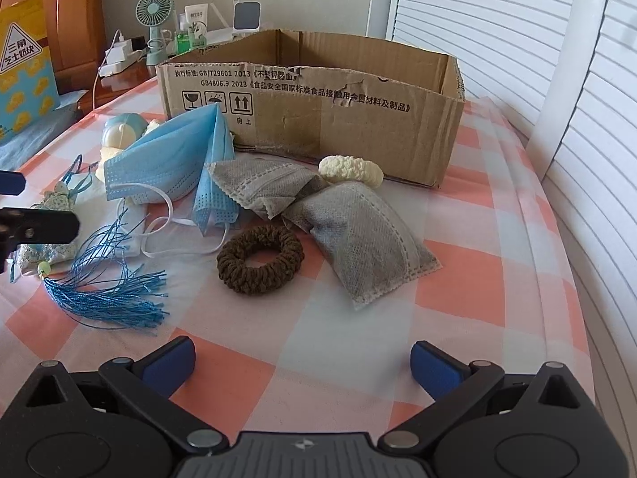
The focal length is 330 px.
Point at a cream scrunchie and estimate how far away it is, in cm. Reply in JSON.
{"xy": [351, 170], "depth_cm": 20.6}
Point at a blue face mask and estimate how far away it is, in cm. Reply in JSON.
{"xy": [177, 154], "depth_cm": 19.8}
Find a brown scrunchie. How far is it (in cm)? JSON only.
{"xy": [261, 257], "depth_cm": 19.0}
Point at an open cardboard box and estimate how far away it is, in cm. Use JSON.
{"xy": [315, 105], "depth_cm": 22.3}
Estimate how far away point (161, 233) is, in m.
0.204
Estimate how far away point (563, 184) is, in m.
0.293
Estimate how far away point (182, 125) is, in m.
0.195
